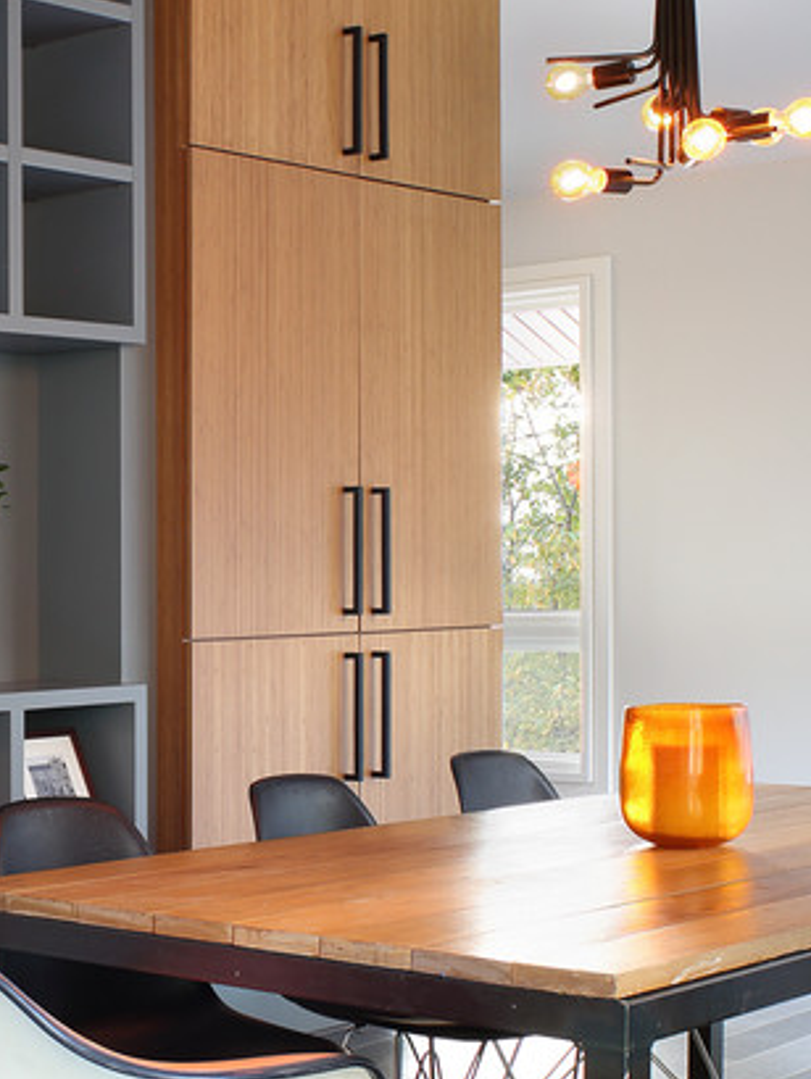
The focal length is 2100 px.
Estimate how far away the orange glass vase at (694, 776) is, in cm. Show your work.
Opposite edges: (685, 703), (685, 847)
True size ~ 22.3 cm
Size in the image = 847 - 703 = 144 px
Distance from the camera = focal length * true size / size in the image = 2100 * 22.3 / 144 = 325.2 cm
